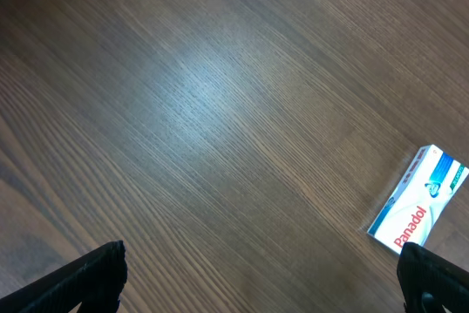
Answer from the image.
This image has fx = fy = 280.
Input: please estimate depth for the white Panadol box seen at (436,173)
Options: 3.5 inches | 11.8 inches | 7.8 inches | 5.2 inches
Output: 11.8 inches
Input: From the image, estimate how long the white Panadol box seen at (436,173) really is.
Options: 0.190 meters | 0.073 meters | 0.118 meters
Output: 0.118 meters
